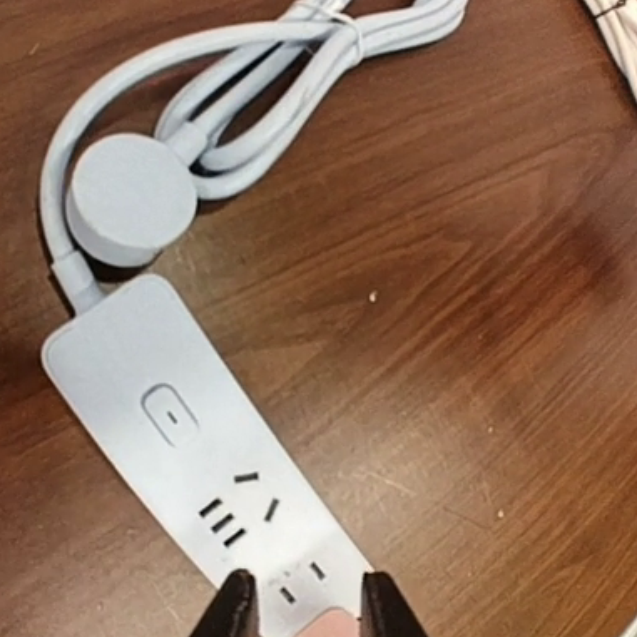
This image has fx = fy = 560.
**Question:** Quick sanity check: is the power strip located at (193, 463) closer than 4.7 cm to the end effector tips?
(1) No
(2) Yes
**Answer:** 1

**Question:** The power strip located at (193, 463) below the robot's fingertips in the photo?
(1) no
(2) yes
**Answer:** 1

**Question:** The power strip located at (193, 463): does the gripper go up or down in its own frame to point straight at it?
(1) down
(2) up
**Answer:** 1

